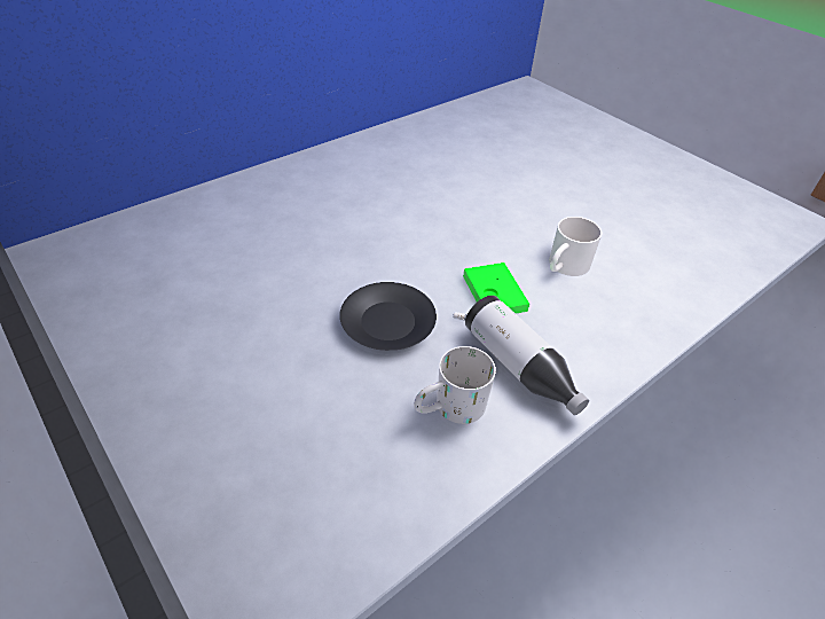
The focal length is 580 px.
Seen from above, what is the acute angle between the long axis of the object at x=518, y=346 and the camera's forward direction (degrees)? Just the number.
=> 37
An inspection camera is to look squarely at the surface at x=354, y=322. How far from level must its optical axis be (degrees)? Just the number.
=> 64
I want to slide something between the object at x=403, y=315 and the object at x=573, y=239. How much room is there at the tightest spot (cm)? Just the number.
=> 22
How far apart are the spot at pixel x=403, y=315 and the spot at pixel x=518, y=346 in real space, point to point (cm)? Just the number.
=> 21
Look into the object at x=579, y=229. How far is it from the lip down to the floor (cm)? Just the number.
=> 7
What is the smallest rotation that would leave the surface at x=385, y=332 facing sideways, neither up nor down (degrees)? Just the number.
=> 90
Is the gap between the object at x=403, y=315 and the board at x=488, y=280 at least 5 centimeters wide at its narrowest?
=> Yep.
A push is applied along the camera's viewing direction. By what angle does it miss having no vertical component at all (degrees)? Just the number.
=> 44
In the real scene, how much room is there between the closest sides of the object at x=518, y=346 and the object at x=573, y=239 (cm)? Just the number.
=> 14
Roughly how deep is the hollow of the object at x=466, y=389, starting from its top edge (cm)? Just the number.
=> 8
